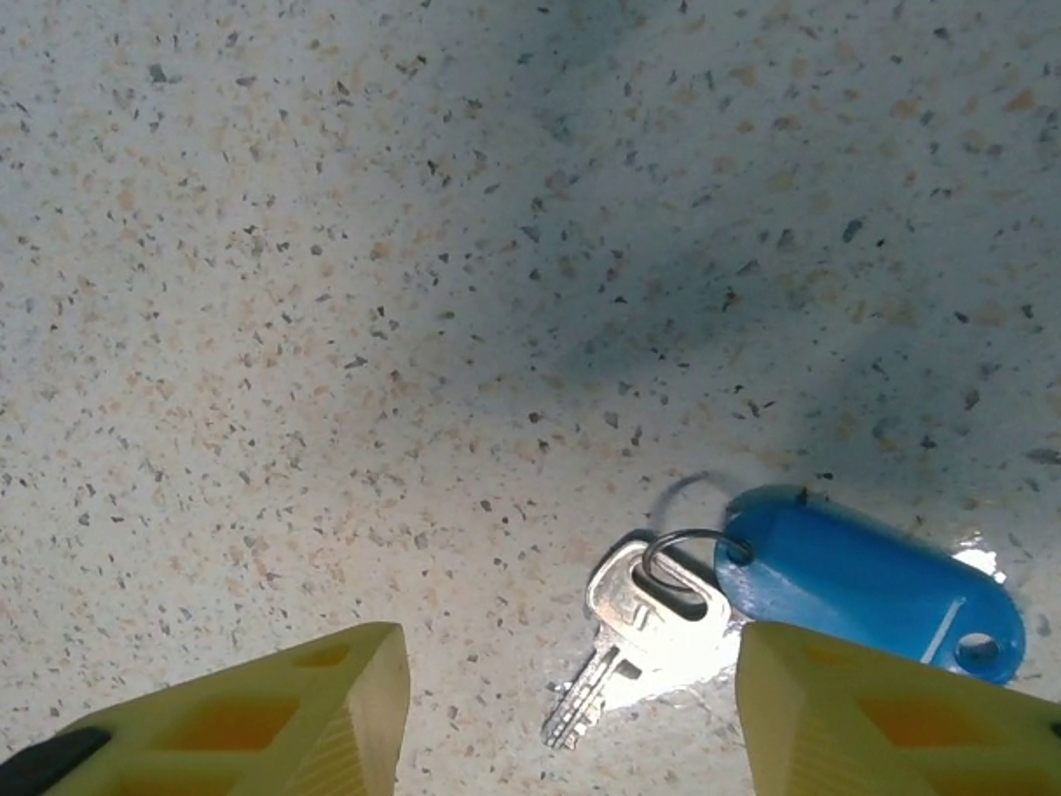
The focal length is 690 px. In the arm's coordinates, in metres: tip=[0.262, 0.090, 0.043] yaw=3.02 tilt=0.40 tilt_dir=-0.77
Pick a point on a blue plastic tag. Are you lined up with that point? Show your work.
Blue plastic tag: pixel (866, 580)
Where the gripper would land: (630, 553)
Offset right in the image ≈ 0.040 m
Offset up in the image ≈ 0.002 m
Image right, in the arm's axes = (cos(yaw), sin(yaw)) = (cos(3.02), sin(3.02)) = (-0.993, 0.121)
Image up, in the arm's axes = (-sin(yaw), cos(yaw)) = (-0.121, -0.993)
Move = offset right × image right + offset up × image up = 0.040 × (-0.993, 0.121) + 0.002 × (-0.121, -0.993) = (-0.040, 0.003) m
New position = tip + move = (0.262, 0.090) + (-0.040, 0.003) = (0.222, 0.093) m
Distance to move = √((-0.040)² + 0.003²) = 0.040 m
Lined up (within 0.02 m)? 0.040 ≥ 0.02, so no
